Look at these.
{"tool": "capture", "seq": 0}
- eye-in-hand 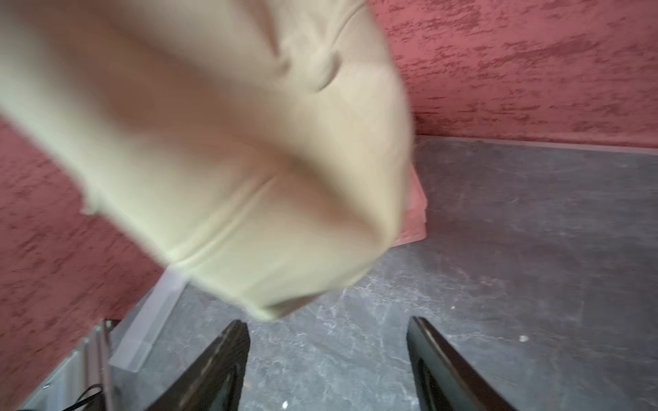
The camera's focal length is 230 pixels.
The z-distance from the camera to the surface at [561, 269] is 26.2 centimeters.
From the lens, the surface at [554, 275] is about 26.2 centimeters away.
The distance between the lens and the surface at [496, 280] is 28.3 centimeters.
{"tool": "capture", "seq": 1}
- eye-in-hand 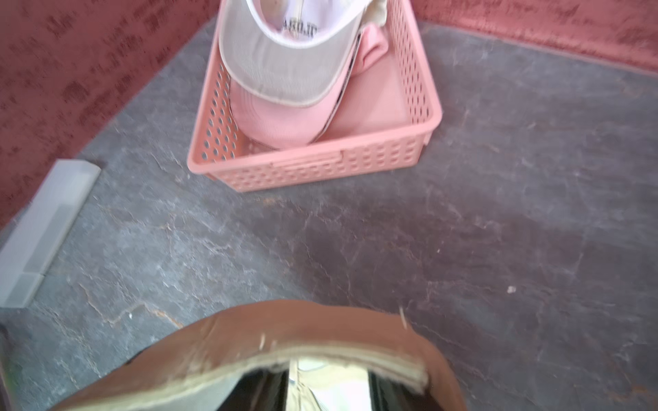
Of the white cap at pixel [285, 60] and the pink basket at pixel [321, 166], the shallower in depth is the pink basket.
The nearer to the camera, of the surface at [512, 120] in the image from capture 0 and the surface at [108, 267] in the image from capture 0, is the surface at [512, 120] in the image from capture 0.
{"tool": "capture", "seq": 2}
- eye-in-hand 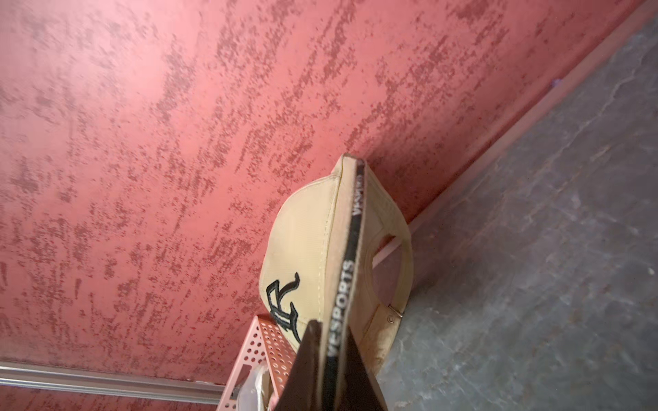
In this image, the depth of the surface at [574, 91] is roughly 21.4 centimeters.
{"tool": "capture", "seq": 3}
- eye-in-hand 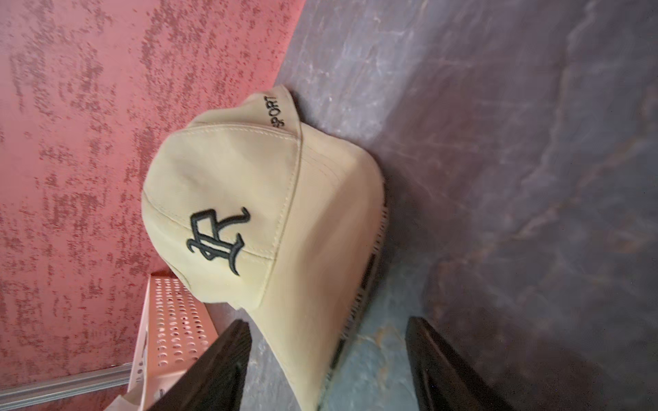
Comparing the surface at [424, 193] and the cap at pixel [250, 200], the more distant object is the cap at pixel [250, 200].
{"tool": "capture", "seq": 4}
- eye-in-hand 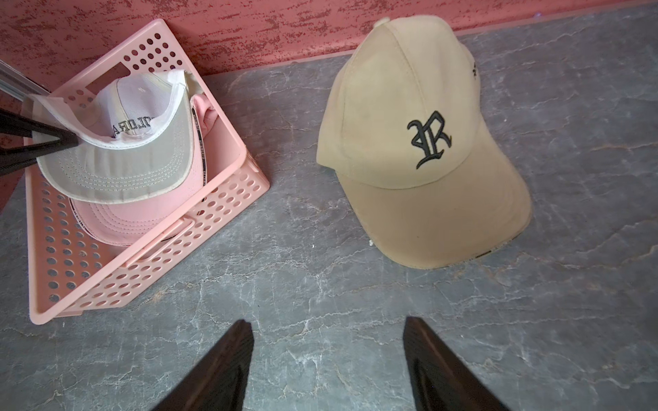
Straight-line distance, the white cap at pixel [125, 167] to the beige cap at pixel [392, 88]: 35.4 centimeters.
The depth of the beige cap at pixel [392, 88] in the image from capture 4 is 20.8 centimeters.
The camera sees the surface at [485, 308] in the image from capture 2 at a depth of 21.0 centimeters.
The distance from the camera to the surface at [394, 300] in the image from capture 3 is 11.8 centimeters.
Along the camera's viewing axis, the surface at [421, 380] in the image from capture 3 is 8.3 centimeters out.
